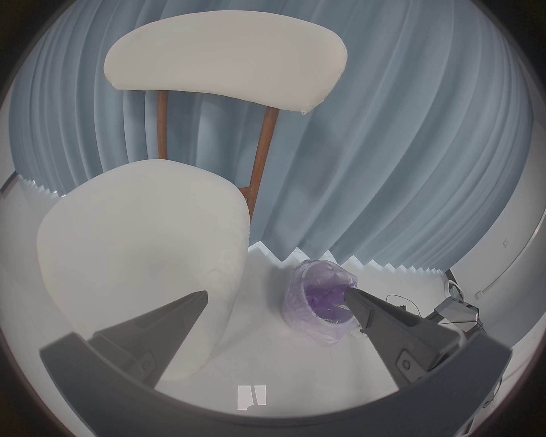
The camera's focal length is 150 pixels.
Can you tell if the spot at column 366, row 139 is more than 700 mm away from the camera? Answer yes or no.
no
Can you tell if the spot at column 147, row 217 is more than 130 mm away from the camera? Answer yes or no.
yes
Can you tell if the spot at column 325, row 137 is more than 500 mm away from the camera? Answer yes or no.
no
